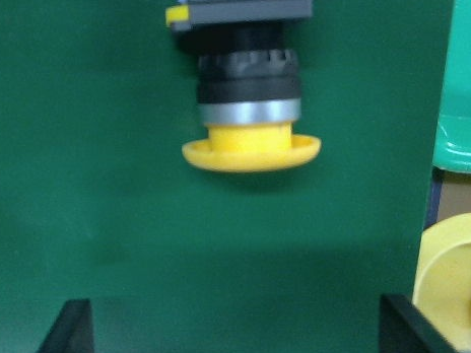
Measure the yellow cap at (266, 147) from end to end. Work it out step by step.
True span ≈ 4.1 cm
Edges: (183, 151), (320, 145)
Apparent span = √((320 − 183)² + (151 − 145)²) = 137 px
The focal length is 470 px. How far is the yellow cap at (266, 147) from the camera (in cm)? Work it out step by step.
Depth = focal length × true span / apparent span = 470 × 4.1 / 137 = 14.1 cm
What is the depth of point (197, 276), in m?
0.158
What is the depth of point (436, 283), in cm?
24.2
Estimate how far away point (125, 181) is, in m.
0.149
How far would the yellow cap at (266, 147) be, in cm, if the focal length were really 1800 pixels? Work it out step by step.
Depth = focal length × true span / apparent span = 1800 × 4.1 / 137 = 53.9 cm
